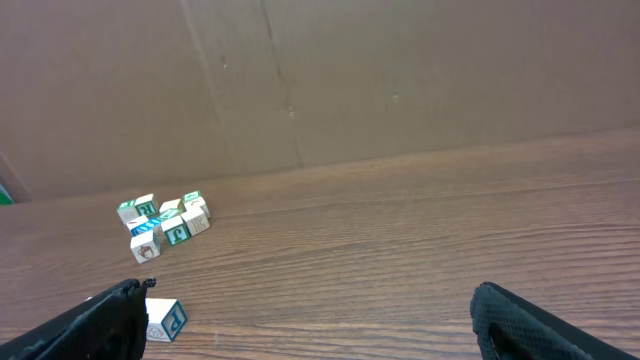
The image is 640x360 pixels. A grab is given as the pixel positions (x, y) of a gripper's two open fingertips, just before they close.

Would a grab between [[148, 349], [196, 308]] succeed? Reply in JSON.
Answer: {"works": true}

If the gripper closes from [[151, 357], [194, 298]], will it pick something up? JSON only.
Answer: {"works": true}

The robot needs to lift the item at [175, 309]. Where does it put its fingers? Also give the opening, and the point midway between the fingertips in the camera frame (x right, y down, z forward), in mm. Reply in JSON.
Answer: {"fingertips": [[146, 324], [188, 325]], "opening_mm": 53, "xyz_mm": [-157, 152, 336]}

